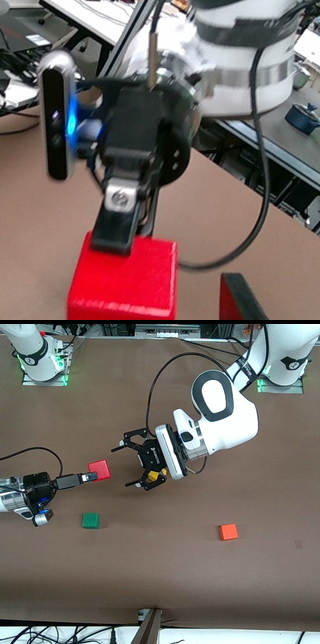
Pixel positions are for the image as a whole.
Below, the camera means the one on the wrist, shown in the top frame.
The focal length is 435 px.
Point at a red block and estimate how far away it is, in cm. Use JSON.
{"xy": [123, 303], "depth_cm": 27.2}
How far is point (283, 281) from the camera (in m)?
0.943
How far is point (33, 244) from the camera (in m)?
0.680
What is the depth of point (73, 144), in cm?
39.1
